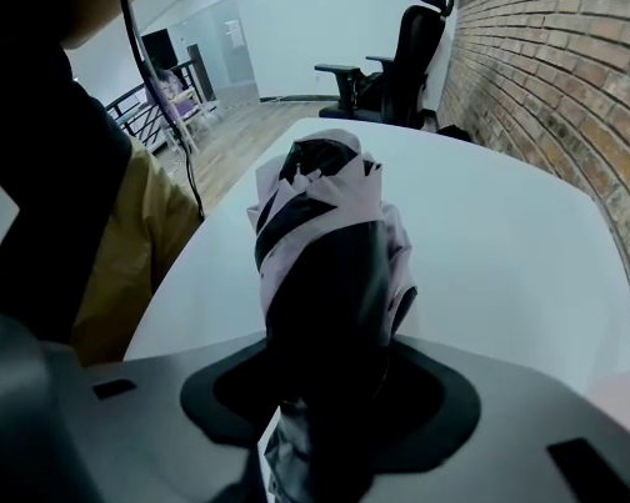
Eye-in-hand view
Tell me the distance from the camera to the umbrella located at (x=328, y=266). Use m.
0.063 m

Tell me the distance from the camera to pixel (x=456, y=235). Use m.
0.152 m

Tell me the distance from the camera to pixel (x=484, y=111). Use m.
0.583 m

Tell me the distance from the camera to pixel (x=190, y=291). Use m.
0.157 m

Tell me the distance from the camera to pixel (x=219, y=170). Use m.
1.528 m

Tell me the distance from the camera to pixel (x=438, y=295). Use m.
0.129 m

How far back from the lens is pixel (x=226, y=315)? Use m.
0.143 m

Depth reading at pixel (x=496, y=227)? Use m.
0.149 m

